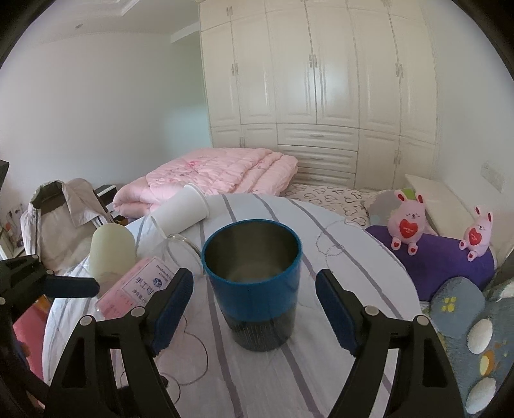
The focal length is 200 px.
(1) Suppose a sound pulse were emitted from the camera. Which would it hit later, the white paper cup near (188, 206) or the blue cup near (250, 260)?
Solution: the white paper cup
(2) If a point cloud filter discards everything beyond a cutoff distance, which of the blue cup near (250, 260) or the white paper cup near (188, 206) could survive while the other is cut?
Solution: the blue cup
